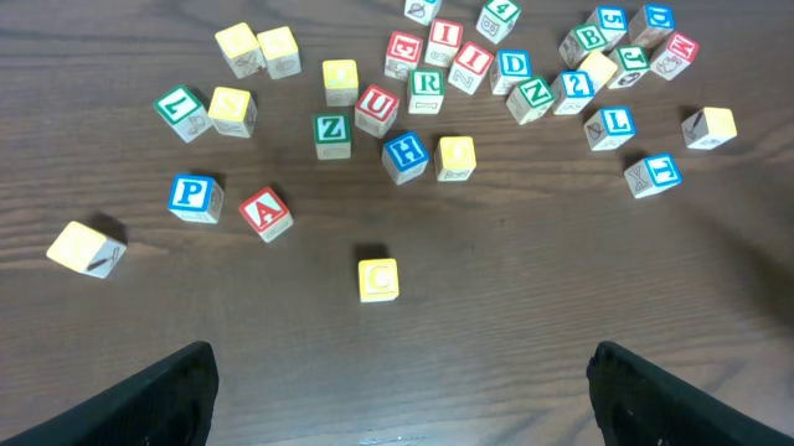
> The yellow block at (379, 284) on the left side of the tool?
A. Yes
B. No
A
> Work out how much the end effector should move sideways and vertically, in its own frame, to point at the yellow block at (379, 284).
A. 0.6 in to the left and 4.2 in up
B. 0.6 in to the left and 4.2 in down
B
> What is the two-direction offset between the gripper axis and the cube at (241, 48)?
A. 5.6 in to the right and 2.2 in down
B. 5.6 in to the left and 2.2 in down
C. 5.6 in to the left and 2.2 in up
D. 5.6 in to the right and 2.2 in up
C
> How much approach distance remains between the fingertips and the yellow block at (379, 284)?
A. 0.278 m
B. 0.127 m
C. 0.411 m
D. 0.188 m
D
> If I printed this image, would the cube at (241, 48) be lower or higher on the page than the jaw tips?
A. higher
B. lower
A
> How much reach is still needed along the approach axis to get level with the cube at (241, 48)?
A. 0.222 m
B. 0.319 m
B
